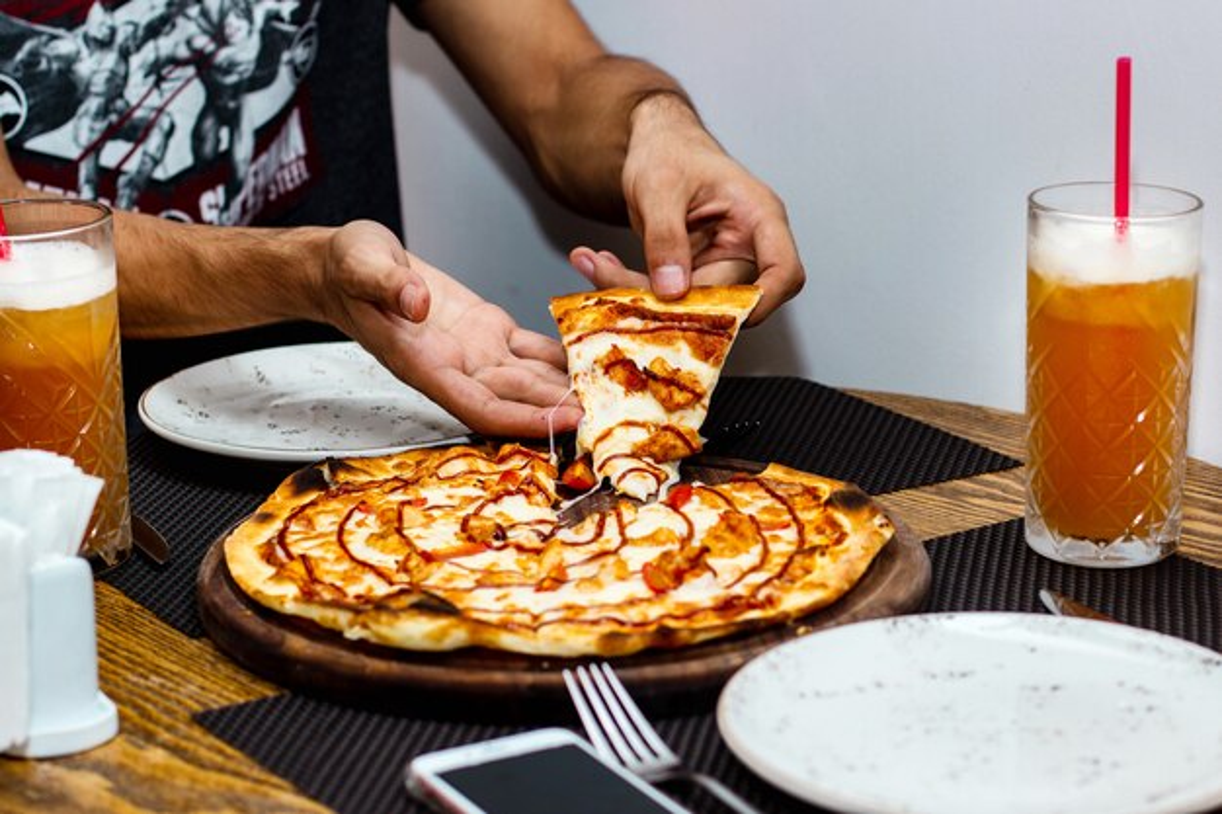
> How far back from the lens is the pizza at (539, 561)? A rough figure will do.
1.13m.
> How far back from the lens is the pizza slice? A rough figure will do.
1.30m.
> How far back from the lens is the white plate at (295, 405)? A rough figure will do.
1.42m.
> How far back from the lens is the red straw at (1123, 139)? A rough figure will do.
1.14m.
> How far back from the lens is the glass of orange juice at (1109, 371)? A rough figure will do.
1.16m.
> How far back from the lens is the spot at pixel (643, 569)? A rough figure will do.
1.11m.
